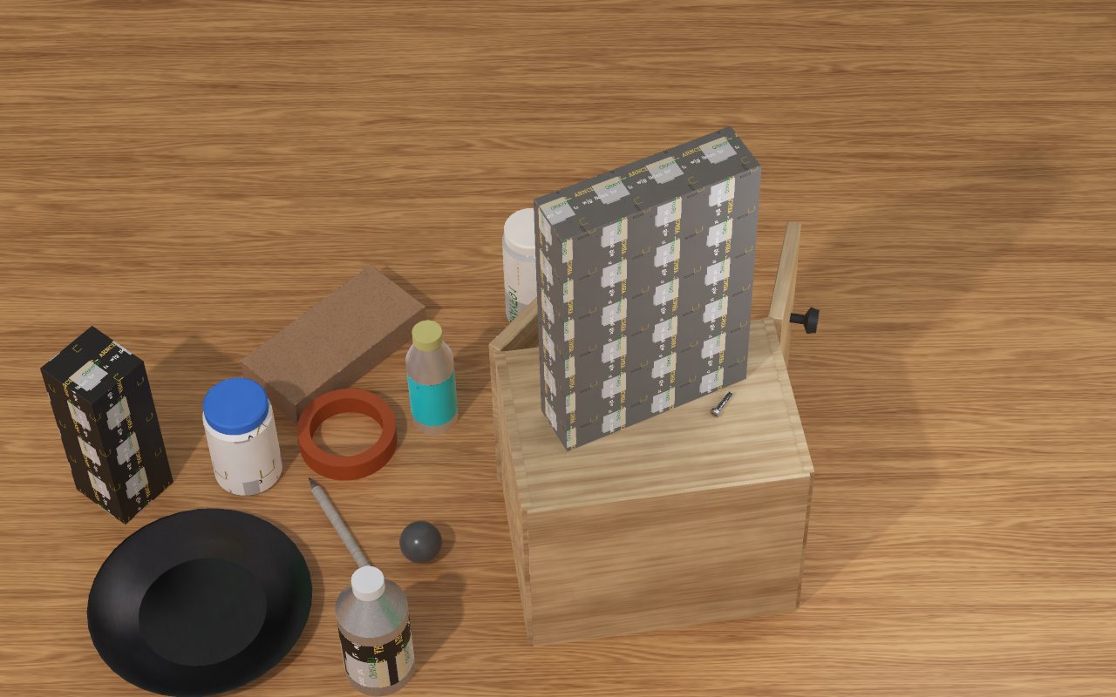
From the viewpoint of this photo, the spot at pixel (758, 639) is 2.25 meters away.
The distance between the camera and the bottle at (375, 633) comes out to 2.13 meters.
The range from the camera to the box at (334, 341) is 2.45 meters.
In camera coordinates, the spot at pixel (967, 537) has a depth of 2.32 meters.
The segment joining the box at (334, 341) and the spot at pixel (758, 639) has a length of 0.56 meters.
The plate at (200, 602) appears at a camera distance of 2.28 meters.
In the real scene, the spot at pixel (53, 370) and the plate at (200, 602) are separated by 0.27 meters, point to point.
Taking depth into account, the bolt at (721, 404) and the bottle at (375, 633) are 0.38 meters apart.
